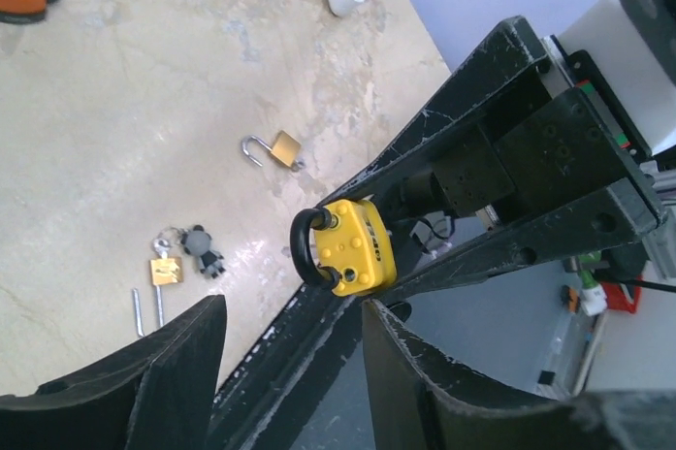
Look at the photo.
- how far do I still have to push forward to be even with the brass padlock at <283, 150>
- 337 millimeters
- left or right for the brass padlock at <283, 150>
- left
